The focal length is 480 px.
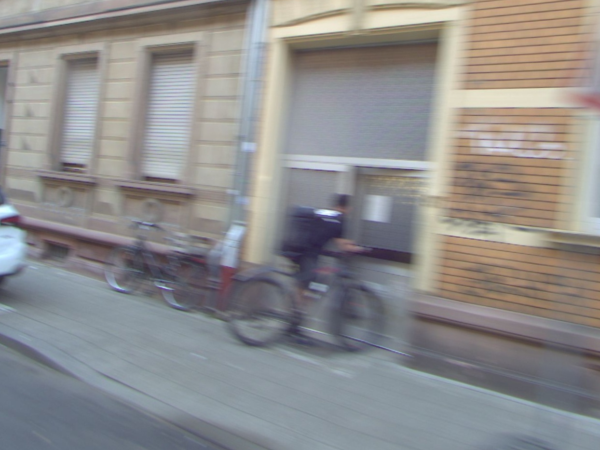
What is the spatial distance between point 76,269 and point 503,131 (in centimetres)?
655

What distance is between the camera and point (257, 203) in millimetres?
6068

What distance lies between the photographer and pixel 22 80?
8.80 metres

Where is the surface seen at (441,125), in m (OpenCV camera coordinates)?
(1.47, -1.00, 4.98)

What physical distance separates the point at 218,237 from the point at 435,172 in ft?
9.66

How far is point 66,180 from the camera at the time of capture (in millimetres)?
7958

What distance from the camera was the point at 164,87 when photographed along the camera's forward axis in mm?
7240

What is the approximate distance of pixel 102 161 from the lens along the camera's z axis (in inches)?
300

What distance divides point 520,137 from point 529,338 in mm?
1827

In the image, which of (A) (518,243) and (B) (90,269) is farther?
(B) (90,269)

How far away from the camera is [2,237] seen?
5281 millimetres

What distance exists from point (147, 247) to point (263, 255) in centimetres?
187

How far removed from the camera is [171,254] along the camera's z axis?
6361mm

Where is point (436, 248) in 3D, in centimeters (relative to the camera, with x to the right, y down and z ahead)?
(142, 23, 501)

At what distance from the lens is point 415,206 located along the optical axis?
17.5ft

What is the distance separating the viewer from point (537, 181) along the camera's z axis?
4562 mm

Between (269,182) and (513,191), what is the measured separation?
9.36 ft

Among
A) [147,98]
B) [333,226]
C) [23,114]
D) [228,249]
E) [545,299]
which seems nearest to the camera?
[545,299]

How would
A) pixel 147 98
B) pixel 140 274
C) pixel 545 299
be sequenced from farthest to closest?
pixel 147 98, pixel 140 274, pixel 545 299

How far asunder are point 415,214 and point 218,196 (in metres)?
2.63

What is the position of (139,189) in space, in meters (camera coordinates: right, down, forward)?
(-2.41, -0.51, 7.05)

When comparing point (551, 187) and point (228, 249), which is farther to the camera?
point (228, 249)

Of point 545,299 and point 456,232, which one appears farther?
point 456,232
